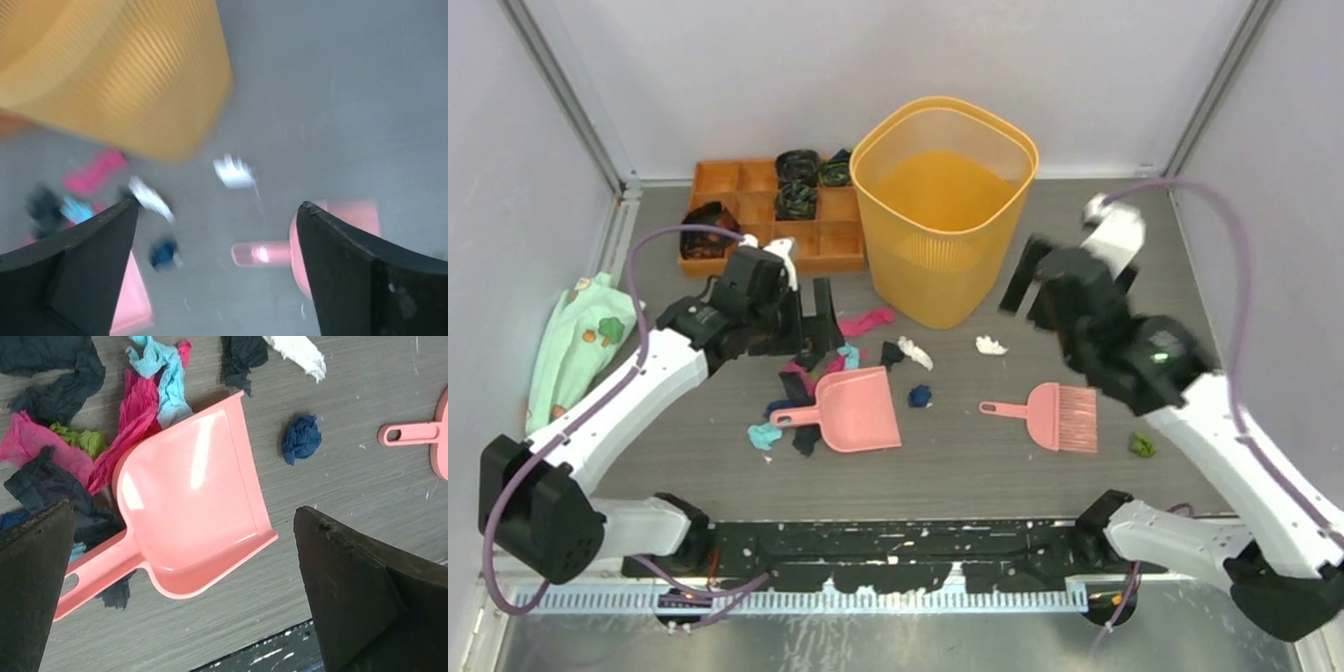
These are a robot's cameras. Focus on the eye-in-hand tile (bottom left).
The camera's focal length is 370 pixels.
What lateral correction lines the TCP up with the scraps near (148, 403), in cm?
left: 2.6
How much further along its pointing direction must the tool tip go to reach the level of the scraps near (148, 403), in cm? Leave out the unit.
12.1
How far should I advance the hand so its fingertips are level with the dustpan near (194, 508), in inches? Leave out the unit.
3.7
